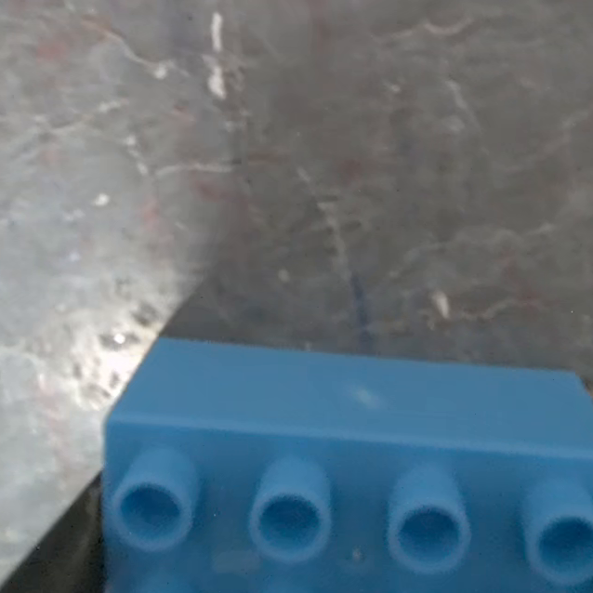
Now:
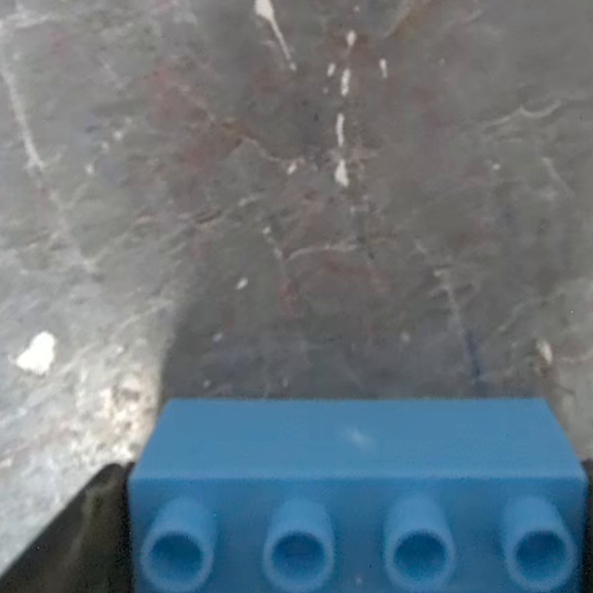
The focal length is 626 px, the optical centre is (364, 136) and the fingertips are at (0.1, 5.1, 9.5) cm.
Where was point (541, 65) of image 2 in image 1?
out of view
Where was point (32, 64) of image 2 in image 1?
out of view
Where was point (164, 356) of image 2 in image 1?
[14, 274]
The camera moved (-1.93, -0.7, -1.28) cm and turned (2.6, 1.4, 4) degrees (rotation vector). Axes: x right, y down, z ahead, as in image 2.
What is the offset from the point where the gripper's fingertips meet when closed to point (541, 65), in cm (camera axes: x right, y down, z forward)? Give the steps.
Same point in image 1: out of view, so can't triangulate
Estimated depth ≈ 9.8 cm
Right of the camera = (x - centre x) × depth / focal length = (541 - 364) × 9.8 / 626 = 2.8 cm
Down from the camera = (y - centre y) × depth / focal length = (65 - 136) × 9.8 / 626 = -1.1 cm
Offset = (right, down, depth) - fingertips = (2.8, -1.1, 9.8) - (0.1, 5.1, 9.5) = (2.7, -6.2, 0.3) cm
Between the fingers? no
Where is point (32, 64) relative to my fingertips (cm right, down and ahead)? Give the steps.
Same point in image 1: out of view, so can't triangulate
Estimated depth ≈ 9.6 cm
Right of the camera = (x - centre x) × depth / focal length = (32 - 364) × 9.6 / 626 = -5.1 cm
Down from the camera = (y - centre y) × depth / focal length = (64 - 136) × 9.6 / 626 = -1.1 cm
Offset = (right, down, depth) - fingertips = (-5.1, -1.1, 9.6) - (0.1, 5.1, 9.5) = (-5.2, -6.2, 0.1) cm
Between the fingers? no
